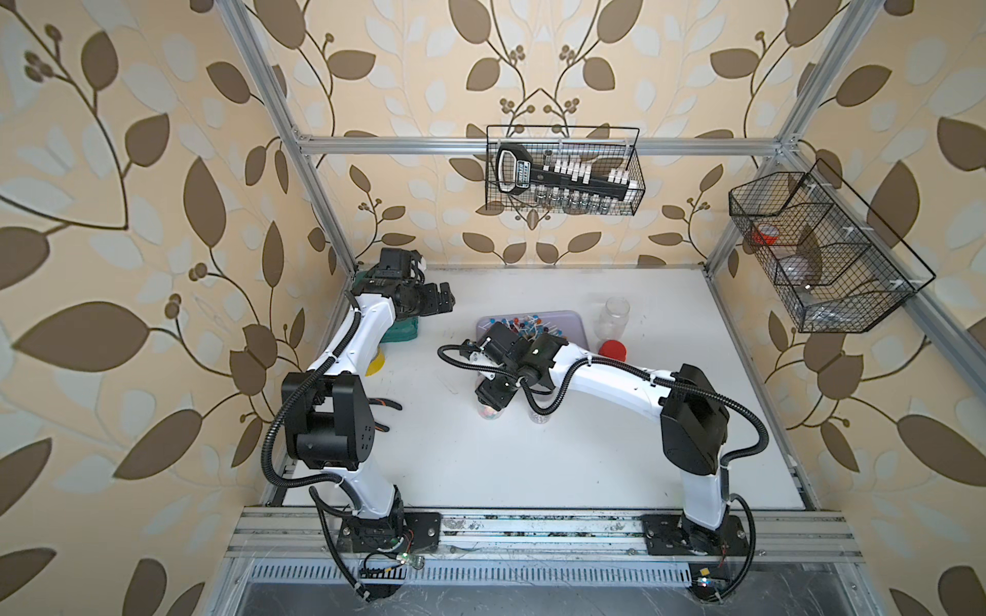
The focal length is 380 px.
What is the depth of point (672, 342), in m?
1.05
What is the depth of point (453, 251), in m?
1.22
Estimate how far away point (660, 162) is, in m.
0.98
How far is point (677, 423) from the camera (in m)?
0.46
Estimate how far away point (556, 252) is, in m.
1.23
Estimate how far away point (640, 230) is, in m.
1.16
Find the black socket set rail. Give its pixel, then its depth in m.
(515, 172), 0.876 m
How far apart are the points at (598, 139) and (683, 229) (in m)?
0.41
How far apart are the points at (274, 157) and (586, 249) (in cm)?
87.8
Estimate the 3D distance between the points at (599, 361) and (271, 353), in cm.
75.9
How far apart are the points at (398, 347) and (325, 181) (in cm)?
49.4
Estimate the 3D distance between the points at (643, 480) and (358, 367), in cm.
66.0
